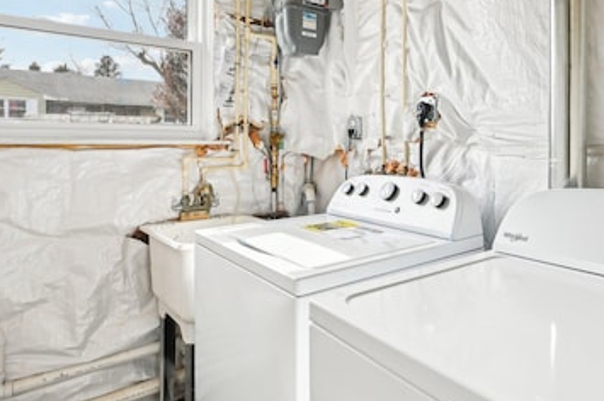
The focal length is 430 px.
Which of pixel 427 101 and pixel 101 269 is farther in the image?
pixel 101 269

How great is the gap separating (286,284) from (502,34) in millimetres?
1028

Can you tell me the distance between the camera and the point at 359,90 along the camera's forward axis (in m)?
1.95

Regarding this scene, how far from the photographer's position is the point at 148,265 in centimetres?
207

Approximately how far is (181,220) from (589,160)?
5.49 feet

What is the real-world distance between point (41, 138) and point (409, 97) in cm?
145

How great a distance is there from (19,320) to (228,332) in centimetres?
106

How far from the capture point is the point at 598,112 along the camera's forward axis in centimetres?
106

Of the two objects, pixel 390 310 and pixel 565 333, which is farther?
pixel 390 310

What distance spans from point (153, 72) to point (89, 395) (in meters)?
1.37

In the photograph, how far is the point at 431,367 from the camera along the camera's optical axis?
0.59 meters

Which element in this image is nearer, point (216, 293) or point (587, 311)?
point (587, 311)

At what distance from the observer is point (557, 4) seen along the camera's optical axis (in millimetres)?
1023

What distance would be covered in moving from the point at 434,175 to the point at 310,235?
568 mm

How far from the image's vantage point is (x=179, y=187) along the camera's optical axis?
83.2 inches

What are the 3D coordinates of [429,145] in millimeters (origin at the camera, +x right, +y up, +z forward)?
(502, 217, 1612)

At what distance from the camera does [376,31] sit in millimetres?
1815

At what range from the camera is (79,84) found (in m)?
2.02

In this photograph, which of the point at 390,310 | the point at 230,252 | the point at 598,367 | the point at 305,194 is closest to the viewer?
the point at 598,367

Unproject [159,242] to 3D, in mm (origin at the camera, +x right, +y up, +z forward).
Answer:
(-525, -144, 1866)

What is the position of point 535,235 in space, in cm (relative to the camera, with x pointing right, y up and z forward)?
(58, -9, 101)

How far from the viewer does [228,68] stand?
2160mm

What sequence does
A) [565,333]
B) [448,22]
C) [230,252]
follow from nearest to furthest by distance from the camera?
1. [565,333]
2. [230,252]
3. [448,22]
